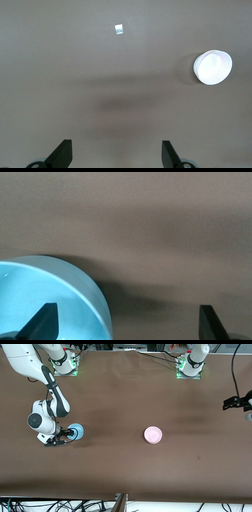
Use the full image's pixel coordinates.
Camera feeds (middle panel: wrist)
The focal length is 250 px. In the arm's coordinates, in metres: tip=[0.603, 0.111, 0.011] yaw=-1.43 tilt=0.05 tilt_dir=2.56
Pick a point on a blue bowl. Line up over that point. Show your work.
Blue bowl: pixel (12, 315)
Where the gripper would land: (132, 300)
Offset right in the picture ~ -0.089 m
Offset up in the picture ~ -0.011 m
Picture right, in the arm's axes = (cos(yaw), sin(yaw)) = (cos(-1.43), sin(-1.43)) = (0.140, -0.990)
Picture up, in the arm's axes = (-sin(yaw), cos(yaw)) = (0.990, 0.140)
Move = offset right * picture right + offset up * picture up = -0.089 * (0.140, -0.990) + (-0.011) * (0.990, 0.140) = (-0.023, 0.087) m
Goal = tip + move = (0.603, 0.111) + (-0.023, 0.087) = (0.580, 0.198) m
Length of the move = sqrt((-0.023)**2 + 0.087**2) = 0.090 m
Lined up to begin with (within 0.02 m)? 0.090 >= 0.02, so no
